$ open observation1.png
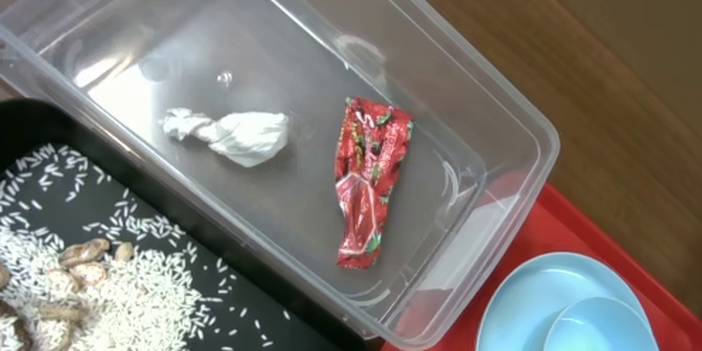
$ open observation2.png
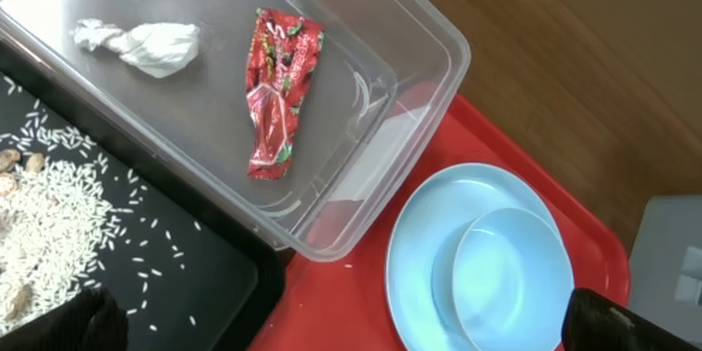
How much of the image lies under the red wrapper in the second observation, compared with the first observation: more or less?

more

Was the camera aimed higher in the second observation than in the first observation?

no

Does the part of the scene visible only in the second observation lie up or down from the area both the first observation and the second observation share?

down

